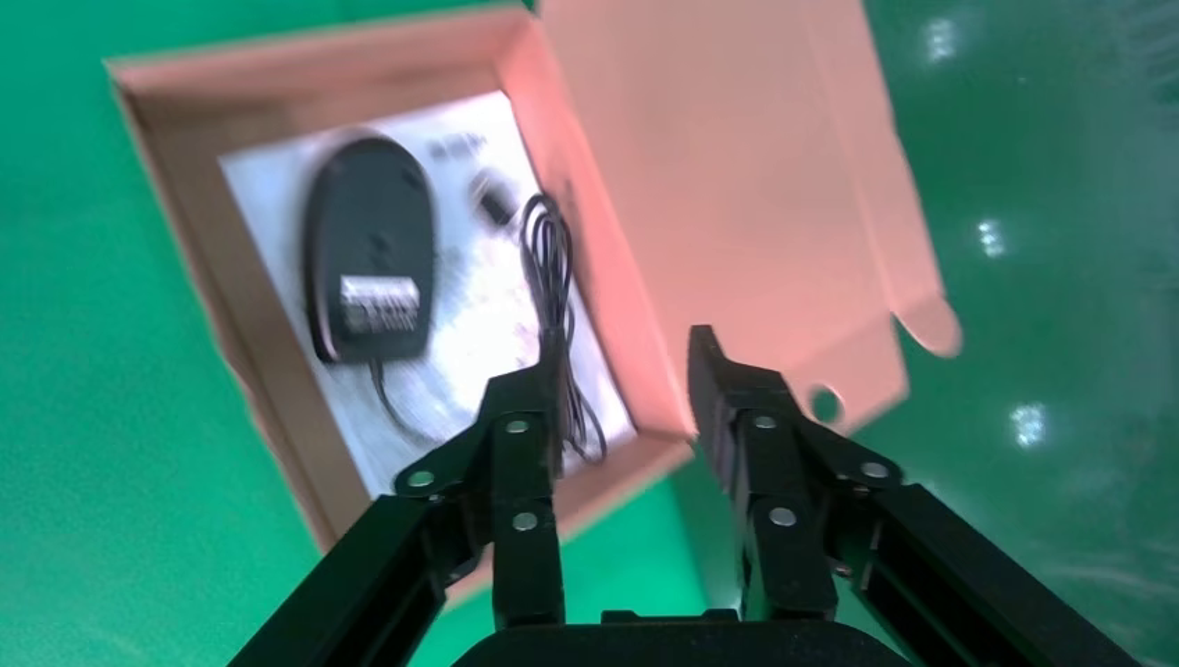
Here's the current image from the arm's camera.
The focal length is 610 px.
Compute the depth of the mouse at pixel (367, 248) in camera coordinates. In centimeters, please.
Roughly 29.3 cm

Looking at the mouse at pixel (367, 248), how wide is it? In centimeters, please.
Roughly 6.1 cm

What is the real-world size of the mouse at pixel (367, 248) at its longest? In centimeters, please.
Roughly 11.1 cm

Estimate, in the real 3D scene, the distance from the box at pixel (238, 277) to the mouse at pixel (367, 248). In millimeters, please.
Roughly 59 mm

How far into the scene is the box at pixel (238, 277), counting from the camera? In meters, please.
Roughly 0.279 m

